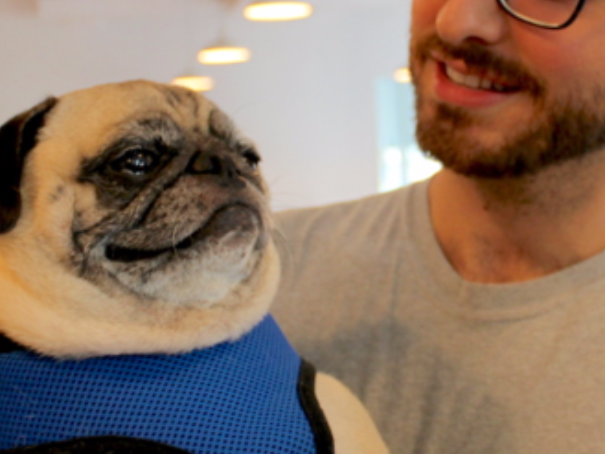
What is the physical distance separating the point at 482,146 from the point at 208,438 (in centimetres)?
49

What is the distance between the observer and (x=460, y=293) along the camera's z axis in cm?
140

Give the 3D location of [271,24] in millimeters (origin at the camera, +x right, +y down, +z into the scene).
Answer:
(-474, -3066, 15933)

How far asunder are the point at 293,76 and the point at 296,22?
0.84 metres

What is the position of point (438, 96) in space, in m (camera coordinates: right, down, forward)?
(0.18, -0.17, 1.37)

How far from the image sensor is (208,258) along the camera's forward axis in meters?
1.36

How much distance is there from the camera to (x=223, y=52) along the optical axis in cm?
1150

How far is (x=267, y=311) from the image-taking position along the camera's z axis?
54.0 inches

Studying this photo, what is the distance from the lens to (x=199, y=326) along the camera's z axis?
1.30 metres

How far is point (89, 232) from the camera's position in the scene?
138 centimetres

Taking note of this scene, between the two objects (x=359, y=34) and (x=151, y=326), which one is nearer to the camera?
(x=151, y=326)

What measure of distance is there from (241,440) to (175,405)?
3.2 inches

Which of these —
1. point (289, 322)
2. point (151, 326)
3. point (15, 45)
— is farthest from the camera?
point (15, 45)

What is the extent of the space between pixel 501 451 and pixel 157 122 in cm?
63

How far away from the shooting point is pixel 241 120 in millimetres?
14383

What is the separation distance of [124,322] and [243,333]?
14cm

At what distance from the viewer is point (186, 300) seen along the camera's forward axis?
1.34 meters

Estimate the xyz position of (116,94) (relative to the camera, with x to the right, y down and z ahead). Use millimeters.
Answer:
(-259, -186, 1492)

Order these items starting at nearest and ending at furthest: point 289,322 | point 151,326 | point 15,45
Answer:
point 151,326 < point 289,322 < point 15,45

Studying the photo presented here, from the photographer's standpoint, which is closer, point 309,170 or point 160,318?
point 160,318

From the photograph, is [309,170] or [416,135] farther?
[309,170]

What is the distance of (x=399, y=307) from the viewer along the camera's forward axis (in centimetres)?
143

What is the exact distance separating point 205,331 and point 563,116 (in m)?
0.52
